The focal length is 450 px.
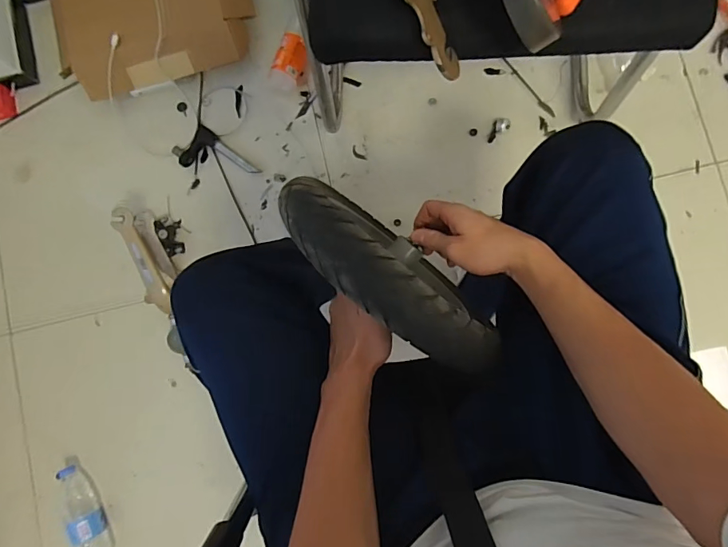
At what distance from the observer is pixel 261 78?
39.79 inches

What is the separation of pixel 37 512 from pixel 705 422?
1.259m

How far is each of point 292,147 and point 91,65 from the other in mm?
464

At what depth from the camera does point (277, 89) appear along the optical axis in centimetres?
101.1

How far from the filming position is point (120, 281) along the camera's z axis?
101.9 centimetres

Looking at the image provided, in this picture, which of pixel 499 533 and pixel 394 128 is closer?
pixel 499 533

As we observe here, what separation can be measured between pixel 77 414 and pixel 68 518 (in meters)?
0.217

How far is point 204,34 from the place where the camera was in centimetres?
92.7

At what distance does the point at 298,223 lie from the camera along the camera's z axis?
0.402m

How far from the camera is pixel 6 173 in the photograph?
102.9 cm

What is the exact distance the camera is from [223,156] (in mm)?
1006

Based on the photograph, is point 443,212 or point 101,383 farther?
point 101,383

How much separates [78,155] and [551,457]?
110.4 cm

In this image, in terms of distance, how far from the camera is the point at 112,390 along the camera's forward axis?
1.012 meters

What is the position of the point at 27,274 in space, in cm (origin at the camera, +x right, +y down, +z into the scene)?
(-79.0, 0.1, 104.1)

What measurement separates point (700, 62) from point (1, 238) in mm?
1617

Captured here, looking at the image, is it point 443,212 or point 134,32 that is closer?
point 443,212

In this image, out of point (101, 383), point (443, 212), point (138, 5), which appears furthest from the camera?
point (101, 383)

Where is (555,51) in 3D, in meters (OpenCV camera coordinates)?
(0.233, -0.272, 0.548)

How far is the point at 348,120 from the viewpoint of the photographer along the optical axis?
3.276ft

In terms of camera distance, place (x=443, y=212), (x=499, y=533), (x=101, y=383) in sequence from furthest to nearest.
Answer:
(x=101, y=383), (x=443, y=212), (x=499, y=533)

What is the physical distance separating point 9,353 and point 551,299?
1.188m

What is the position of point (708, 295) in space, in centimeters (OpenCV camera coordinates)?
(71.0, 4.3, 93.9)
